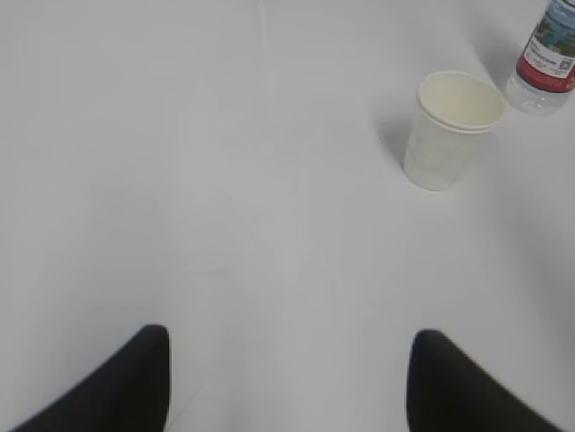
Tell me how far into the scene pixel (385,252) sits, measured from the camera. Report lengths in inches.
16.5
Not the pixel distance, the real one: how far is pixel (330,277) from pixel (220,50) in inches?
12.7
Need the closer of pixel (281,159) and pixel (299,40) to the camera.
pixel (281,159)
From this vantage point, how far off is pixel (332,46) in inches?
24.2
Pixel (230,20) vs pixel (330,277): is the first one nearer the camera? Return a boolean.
false
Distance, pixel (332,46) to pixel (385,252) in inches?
11.9
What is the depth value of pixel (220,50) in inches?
23.4
